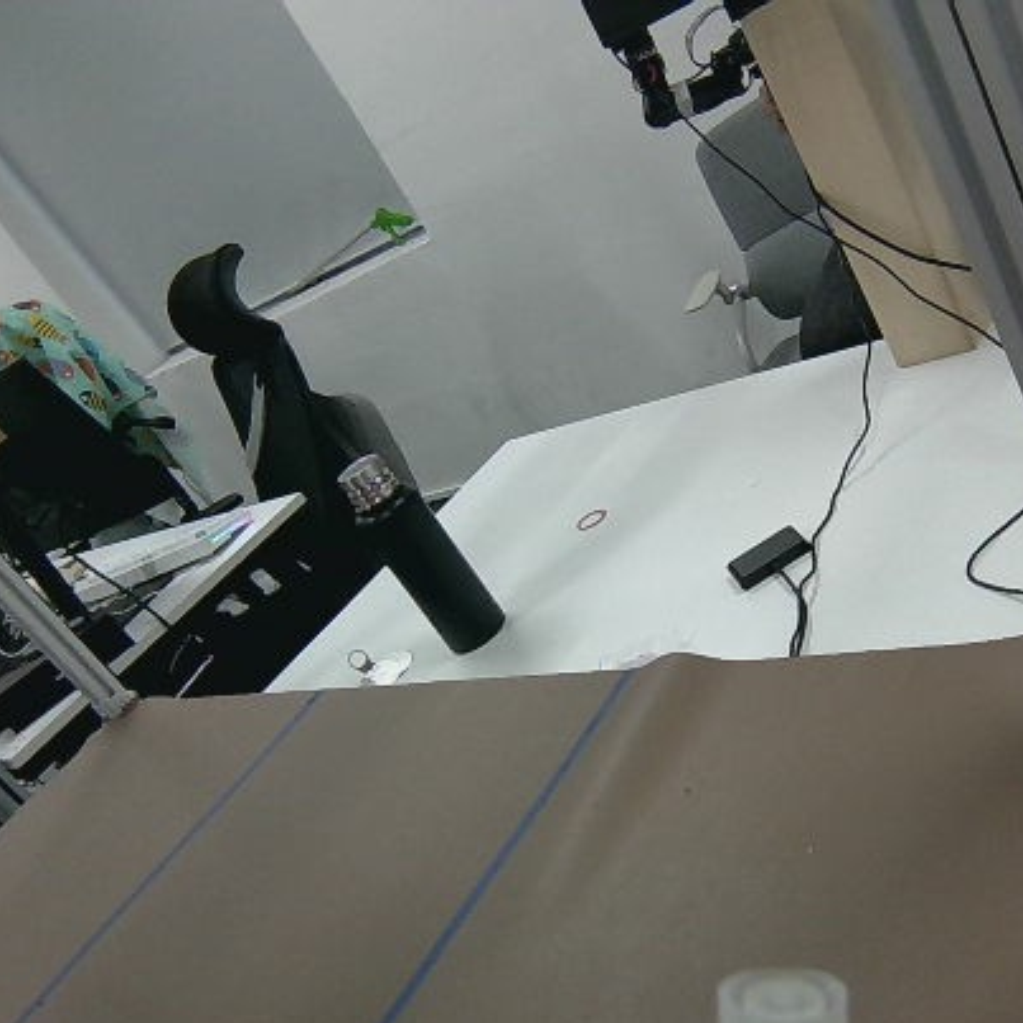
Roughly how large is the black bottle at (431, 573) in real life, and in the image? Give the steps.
Real span: about 23.1 cm
Opposite edges: (355, 463), (481, 645)
Apparent span = sqrt((481 - 355)^2 + (645 - 463)^2) = 221 px
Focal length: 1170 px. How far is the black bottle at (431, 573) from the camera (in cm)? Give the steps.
Distance from the camera = focal length * real span / apparent span = 1170 * 23.1 / 221 = 122.3 cm
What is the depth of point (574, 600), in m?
1.247
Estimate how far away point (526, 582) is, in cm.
134.4
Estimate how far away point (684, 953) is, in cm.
59.6
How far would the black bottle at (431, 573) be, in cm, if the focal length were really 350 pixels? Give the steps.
Distance from the camera = focal length * real span / apparent span = 350 * 23.1 / 221 = 36.6 cm
